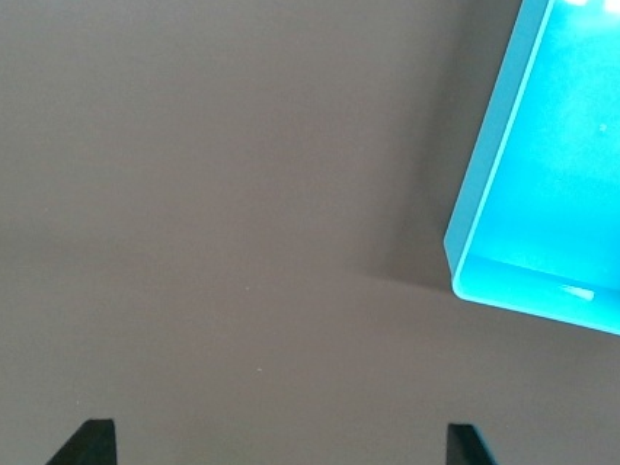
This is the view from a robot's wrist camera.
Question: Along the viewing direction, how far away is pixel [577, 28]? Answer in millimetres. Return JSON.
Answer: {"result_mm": 501}

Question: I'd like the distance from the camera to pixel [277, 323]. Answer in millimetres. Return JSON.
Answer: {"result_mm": 596}

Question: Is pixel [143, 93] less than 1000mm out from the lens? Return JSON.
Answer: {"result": true}

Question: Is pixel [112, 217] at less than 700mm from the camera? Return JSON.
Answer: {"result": true}

